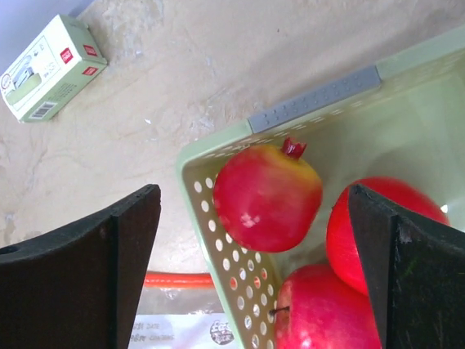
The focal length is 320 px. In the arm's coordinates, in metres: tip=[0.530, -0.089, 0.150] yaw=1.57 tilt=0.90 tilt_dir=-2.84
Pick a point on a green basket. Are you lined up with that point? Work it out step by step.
Green basket: pixel (422, 118)
Where the gripper would land if lowered vertically: (287, 177)
Gap right in the picture ~ 0.085 m
Gap up in the picture ~ 0.039 m
Picture right, in the arm's axes = (cos(yaw), sin(yaw)) = (cos(1.57), sin(1.57)) = (0.001, 1.000)
Picture up, in the arm's axes = (-sin(yaw), cos(yaw)) = (-1.000, 0.001)
Move = gap right * picture right + gap up * picture up = 0.085 * (0.001, 1.000) + 0.039 * (-1.000, 0.001) = (-0.039, 0.085) m
Target = tip + move = (0.530, -0.089) + (-0.039, 0.085) = (0.491, -0.004) m
Length of the move = sqrt((-0.039)**2 + 0.085**2) = 0.094 m
Lined up (within 0.02 m)? 0.094 >= 0.02, so no
